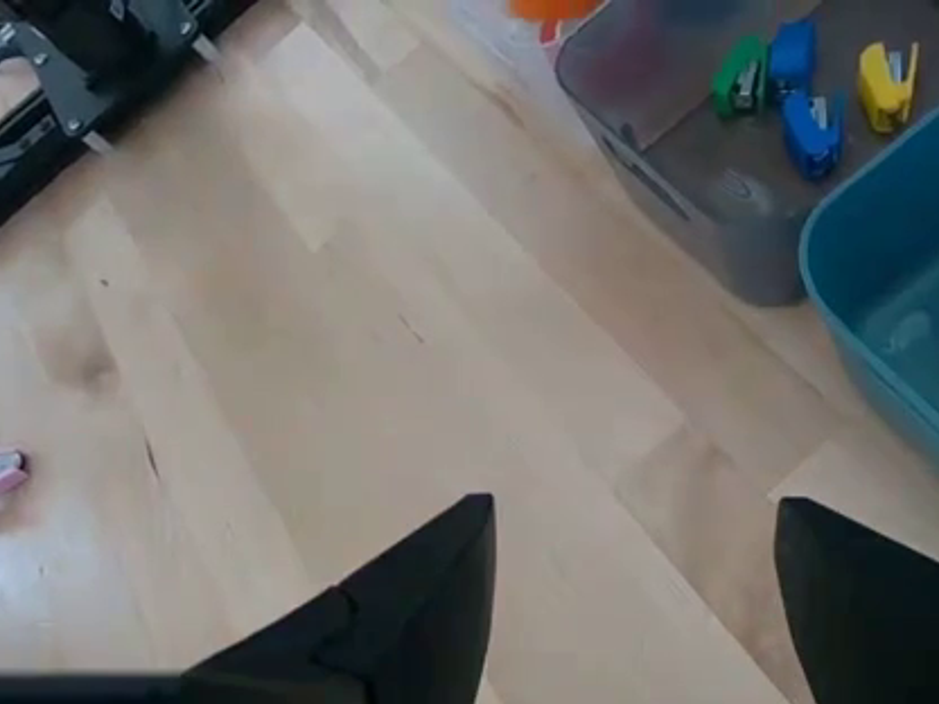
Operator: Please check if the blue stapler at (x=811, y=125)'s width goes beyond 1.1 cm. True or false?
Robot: True
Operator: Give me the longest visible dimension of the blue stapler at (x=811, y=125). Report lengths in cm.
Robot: Around 3.8 cm
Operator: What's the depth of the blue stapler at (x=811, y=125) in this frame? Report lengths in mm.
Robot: Around 336 mm
